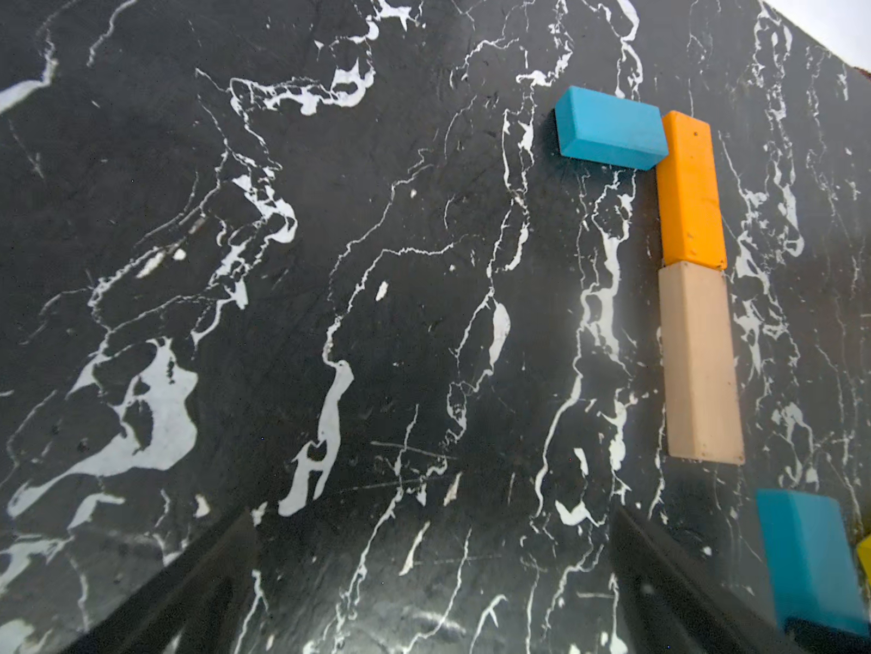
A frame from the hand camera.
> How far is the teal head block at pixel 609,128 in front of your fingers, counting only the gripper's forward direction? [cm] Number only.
15.0
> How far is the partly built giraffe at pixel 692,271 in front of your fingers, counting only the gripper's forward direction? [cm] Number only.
11.3
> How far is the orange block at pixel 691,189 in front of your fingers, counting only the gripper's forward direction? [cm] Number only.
14.5
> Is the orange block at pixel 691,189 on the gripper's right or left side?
right
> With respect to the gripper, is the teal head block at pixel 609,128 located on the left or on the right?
right
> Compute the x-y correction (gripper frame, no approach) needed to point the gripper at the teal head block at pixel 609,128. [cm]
9.2 right / 8.4 up
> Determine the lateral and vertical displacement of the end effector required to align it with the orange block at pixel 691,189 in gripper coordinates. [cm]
14.1 right / 5.6 up
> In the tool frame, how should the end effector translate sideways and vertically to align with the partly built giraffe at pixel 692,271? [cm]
13.1 right / 2.4 up
